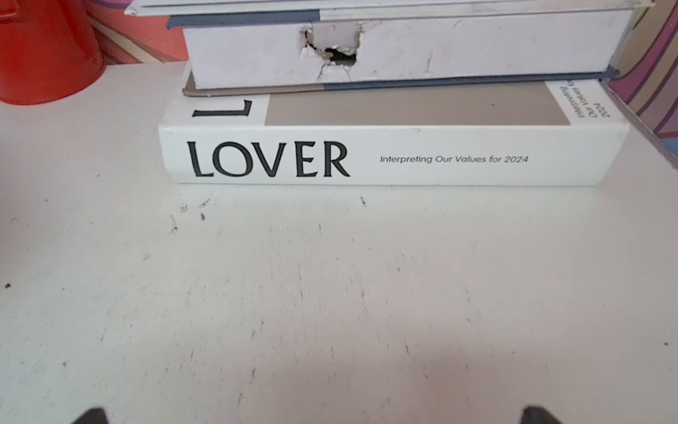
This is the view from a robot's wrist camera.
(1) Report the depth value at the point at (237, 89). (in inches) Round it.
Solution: around 10 inches
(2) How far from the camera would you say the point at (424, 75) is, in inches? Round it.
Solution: around 10 inches
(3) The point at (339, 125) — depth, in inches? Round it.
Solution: around 10 inches
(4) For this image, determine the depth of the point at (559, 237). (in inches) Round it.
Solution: around 10 inches
